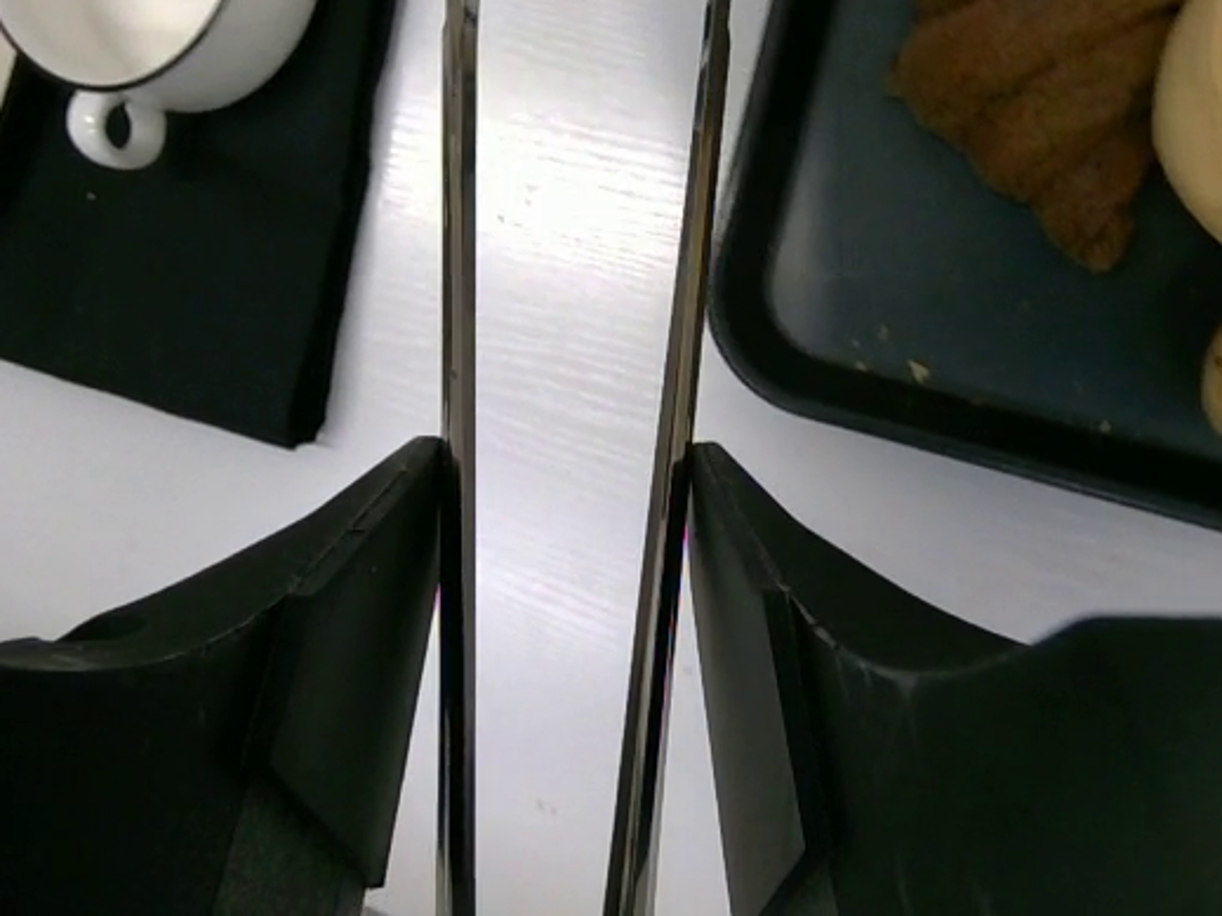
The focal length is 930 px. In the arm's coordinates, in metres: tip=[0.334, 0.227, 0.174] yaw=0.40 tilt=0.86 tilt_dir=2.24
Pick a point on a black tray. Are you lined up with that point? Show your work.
Black tray: at (874, 269)
Going straight down, the gripper lands at: (729, 382)
Gap right in the image: about 0.044 m
Gap up in the image: about 0.036 m
Image right, in the arm's axes = (cos(yaw), sin(yaw)) = (cos(0.40), sin(0.40)) = (0.921, 0.389)
Image up, in the arm's axes = (-sin(yaw), cos(yaw)) = (-0.389, 0.921)
Move = gap right * image right + gap up * image up = 0.044 * (0.921, 0.389) + 0.036 * (-0.389, 0.921) = (0.027, 0.050) m
Target = tip + move = (0.334, 0.227) + (0.027, 0.050) = (0.361, 0.277) m
Length of the move = sqrt(0.027^2 + 0.050^2) = 0.057 m
Lined up (within 0.02 m)? 0.057 >= 0.02, so no
